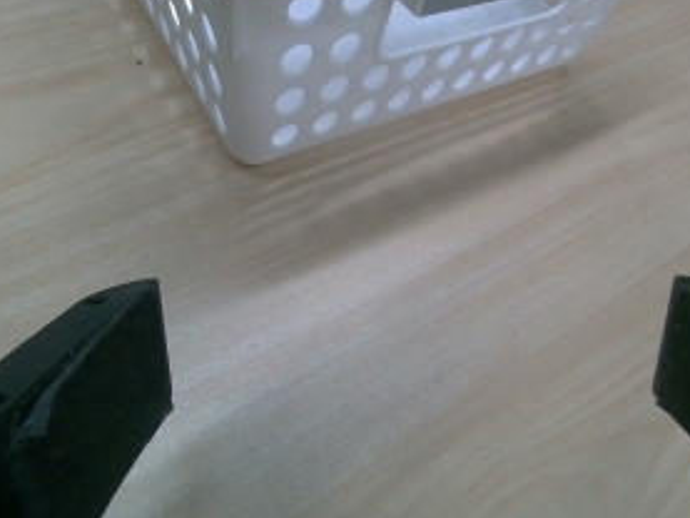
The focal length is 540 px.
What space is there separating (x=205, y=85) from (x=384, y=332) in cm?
8.9

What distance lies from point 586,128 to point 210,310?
6.35 inches

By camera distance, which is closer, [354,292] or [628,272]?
[354,292]

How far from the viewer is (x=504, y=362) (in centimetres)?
15.5

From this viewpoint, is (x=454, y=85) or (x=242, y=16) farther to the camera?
(x=454, y=85)

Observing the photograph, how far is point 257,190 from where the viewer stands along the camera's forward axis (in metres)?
0.170

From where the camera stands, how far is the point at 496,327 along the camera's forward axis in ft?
0.526

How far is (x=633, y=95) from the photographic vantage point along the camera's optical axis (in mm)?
228

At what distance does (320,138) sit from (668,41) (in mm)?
194

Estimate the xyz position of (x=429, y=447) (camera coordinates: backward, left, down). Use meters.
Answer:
(-0.140, -0.022, 0.049)

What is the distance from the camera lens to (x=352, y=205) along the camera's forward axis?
0.173m

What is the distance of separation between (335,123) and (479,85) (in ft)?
0.211

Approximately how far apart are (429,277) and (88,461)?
4.47 inches

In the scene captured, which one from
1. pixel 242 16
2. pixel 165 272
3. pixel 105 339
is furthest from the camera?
pixel 165 272

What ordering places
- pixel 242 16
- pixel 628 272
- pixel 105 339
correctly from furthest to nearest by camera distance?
pixel 628 272 → pixel 242 16 → pixel 105 339

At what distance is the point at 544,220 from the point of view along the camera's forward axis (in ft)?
0.605

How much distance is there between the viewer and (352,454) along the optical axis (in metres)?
0.136

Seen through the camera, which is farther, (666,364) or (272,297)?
(272,297)

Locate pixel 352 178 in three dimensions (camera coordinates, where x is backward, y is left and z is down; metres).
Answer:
(-0.179, -0.003, -0.027)

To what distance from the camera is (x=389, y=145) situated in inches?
7.42

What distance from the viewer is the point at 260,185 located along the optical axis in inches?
6.72

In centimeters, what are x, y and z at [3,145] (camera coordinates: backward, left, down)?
(-16.2, 10.1, -3.4)

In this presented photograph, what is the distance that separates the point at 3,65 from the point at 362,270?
13.3cm
